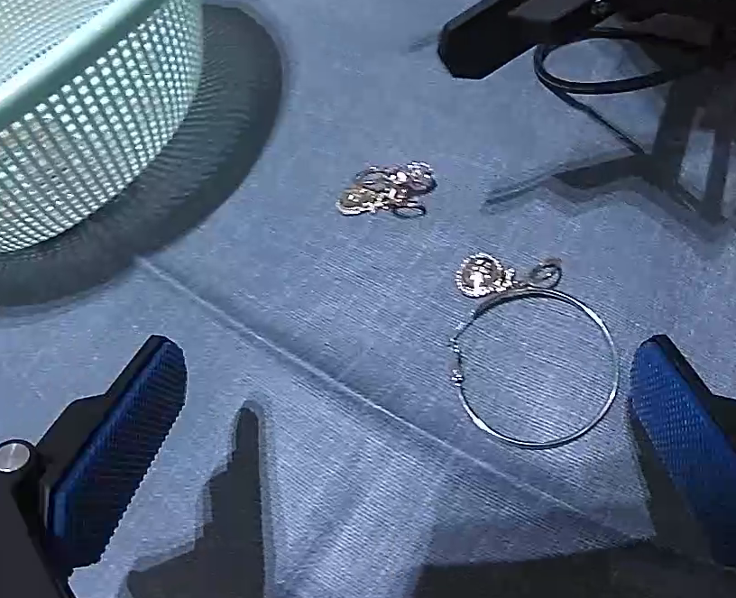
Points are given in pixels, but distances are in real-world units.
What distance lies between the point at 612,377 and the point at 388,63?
0.15 m

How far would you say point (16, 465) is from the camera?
0.235ft

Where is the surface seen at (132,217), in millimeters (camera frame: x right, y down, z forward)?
(-89, -27, 196)

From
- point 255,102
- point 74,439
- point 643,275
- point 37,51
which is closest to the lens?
point 74,439

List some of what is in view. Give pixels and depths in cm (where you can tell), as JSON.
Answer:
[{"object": "mint mesh basket", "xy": [29, 86]}, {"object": "pendant", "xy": [483, 276], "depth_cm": 15.9}, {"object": "blue cloth", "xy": [317, 501], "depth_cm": 13.5}]

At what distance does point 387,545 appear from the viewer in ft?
0.42

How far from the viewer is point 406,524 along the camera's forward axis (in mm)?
129

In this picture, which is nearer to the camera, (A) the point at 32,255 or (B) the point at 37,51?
(A) the point at 32,255

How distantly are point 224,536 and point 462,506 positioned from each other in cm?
6.1

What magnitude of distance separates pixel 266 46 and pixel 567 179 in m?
0.16

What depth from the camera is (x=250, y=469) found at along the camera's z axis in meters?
0.14

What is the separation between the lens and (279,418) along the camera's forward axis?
148 mm

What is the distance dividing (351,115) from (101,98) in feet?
0.31

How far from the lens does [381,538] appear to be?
12.8 cm

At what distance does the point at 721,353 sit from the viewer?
0.14 m

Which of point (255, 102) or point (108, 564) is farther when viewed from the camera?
point (255, 102)

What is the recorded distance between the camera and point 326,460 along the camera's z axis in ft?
0.46

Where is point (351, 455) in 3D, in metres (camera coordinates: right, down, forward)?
(-0.005, 0.041, 0.140)
